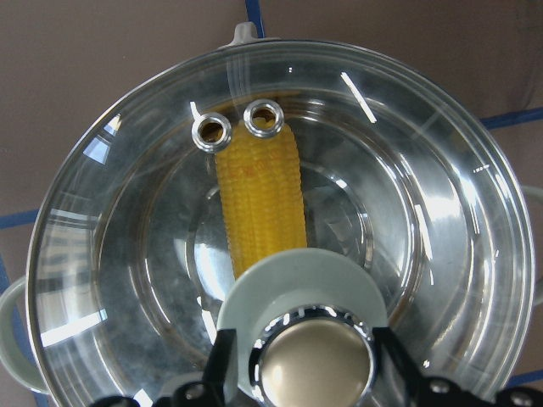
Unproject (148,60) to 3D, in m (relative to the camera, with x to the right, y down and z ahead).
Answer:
(-0.097, -0.106, 0.295)

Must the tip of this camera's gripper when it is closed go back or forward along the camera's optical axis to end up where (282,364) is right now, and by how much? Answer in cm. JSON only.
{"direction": "back", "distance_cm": 2.3}

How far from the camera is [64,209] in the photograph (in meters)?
0.18

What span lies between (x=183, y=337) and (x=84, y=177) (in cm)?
13.9

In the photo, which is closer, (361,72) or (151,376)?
(361,72)

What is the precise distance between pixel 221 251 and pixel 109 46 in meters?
0.17

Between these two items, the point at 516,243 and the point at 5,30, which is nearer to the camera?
the point at 516,243

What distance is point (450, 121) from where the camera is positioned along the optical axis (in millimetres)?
188

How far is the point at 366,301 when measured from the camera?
0.16 m

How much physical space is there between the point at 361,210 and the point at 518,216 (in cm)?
11.4

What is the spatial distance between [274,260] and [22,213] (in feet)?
0.81

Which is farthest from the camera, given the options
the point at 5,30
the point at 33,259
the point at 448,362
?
the point at 5,30

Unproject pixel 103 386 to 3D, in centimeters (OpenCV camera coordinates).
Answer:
(-8.9, 9.5, 20.0)

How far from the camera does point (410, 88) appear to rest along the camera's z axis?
0.597ft

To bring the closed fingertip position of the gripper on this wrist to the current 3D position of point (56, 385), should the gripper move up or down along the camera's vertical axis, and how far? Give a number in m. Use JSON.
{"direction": "down", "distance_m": 0.027}

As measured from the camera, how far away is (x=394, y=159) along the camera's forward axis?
245 mm

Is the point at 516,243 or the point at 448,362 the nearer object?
the point at 516,243

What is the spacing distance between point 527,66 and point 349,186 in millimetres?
181

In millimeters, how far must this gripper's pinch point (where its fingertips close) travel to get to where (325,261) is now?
36

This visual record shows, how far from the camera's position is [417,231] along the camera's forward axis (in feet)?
0.86

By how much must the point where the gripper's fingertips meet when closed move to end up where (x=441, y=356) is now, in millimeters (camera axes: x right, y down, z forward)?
(85, 31, 68)

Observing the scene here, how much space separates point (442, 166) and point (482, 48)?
0.522 ft

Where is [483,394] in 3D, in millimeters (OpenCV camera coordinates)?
(55, 52, 104)

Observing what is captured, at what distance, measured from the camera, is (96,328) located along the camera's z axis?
0.21 meters

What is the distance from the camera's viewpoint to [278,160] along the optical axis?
0.747ft

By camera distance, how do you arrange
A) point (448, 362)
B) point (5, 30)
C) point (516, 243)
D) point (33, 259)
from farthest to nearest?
point (5, 30) > point (448, 362) > point (516, 243) > point (33, 259)

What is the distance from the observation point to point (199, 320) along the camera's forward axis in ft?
0.92
